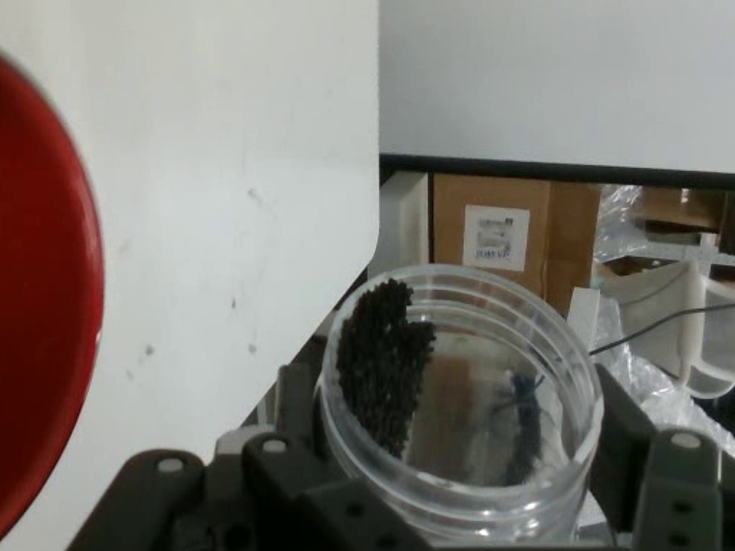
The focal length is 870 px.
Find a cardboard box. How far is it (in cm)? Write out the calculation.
Location: (508, 233)
Edges: (433, 235), (591, 249)
Apparent size = sqrt((591 - 433)^2 + (249 - 235)^2) = 159 px
True size: about 24.0 cm
Distance = focal length * true size / apparent size = 870 * 24.0 / 159 = 131.3 cm
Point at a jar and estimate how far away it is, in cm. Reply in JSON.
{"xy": [458, 393], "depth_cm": 21.6}
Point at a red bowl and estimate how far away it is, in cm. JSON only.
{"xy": [40, 319], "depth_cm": 30.3}
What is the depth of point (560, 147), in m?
1.11
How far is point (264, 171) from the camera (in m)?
0.56
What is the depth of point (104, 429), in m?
0.43
